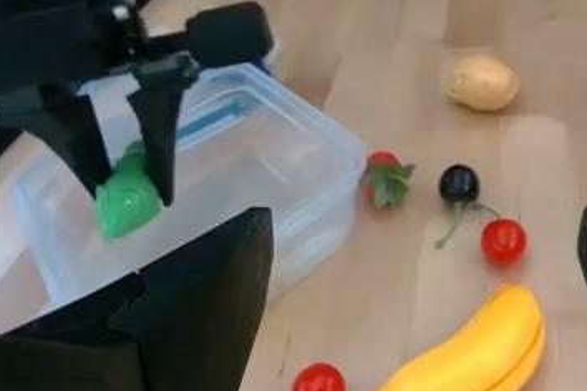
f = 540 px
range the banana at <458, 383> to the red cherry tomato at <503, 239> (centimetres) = 9
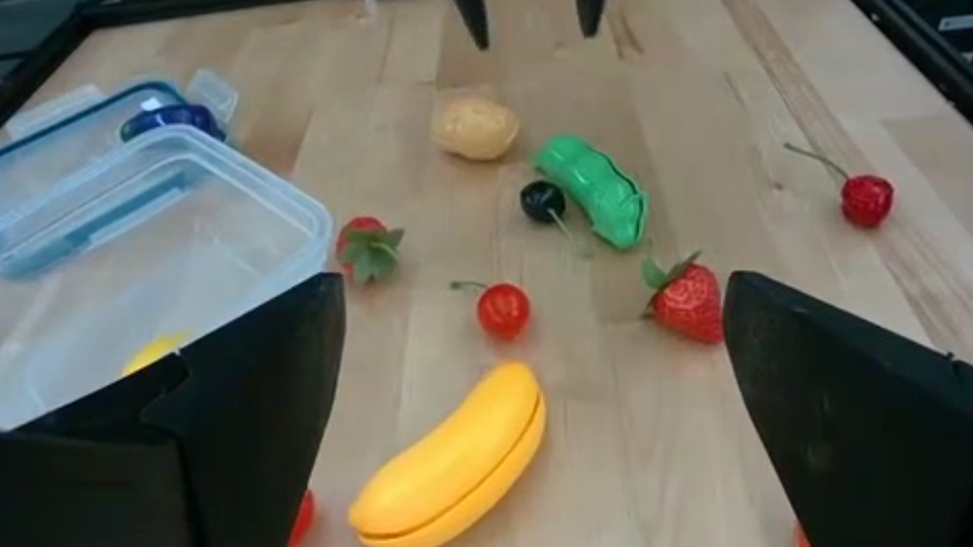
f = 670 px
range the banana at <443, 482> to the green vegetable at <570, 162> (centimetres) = 19
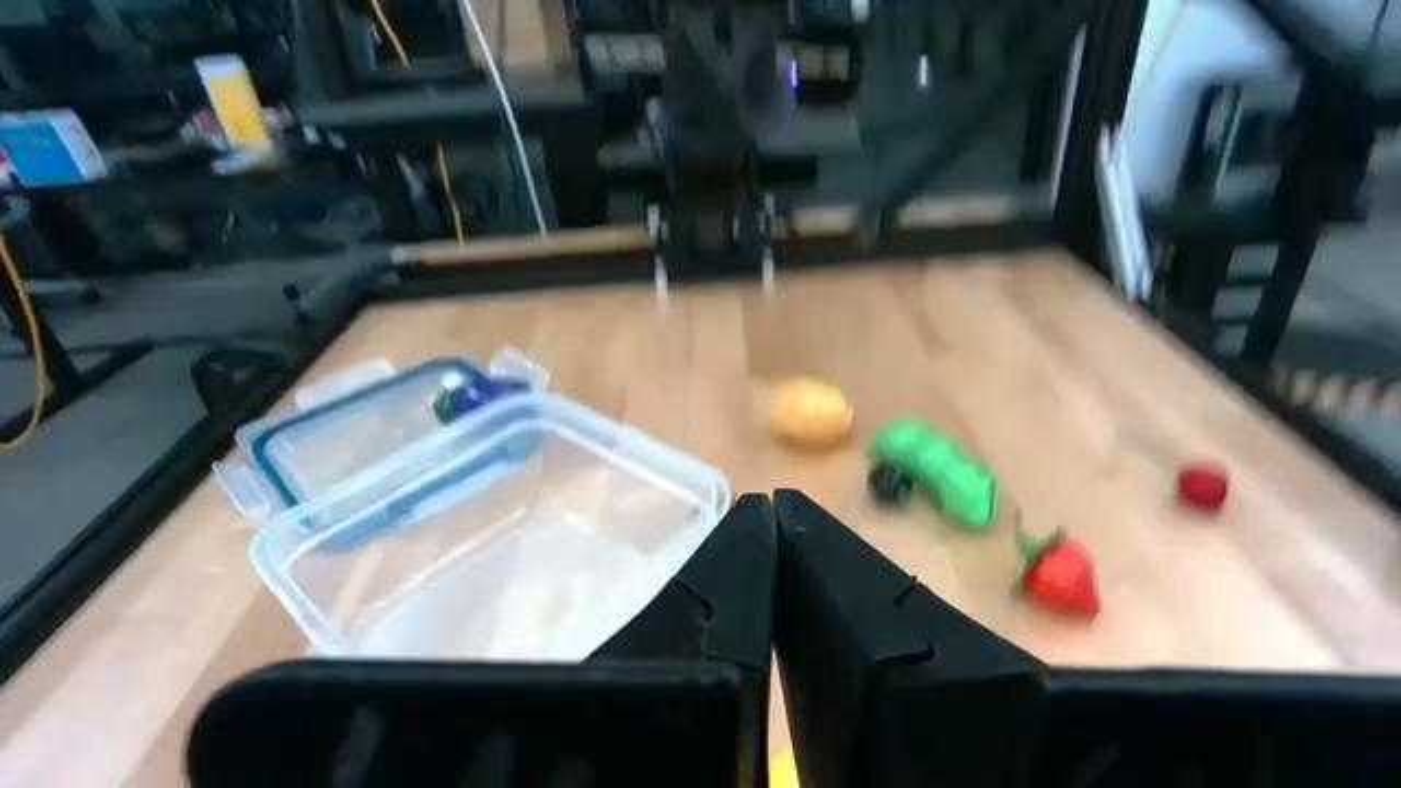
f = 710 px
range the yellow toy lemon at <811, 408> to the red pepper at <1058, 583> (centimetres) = 17
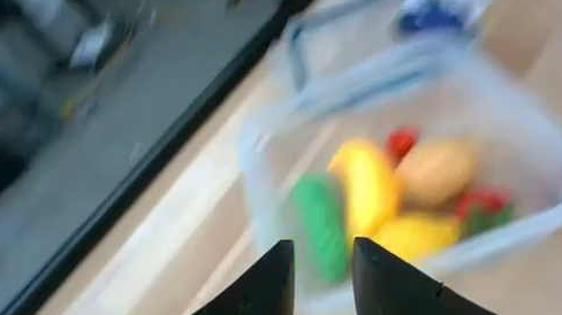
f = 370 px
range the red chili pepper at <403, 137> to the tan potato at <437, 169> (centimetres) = 5
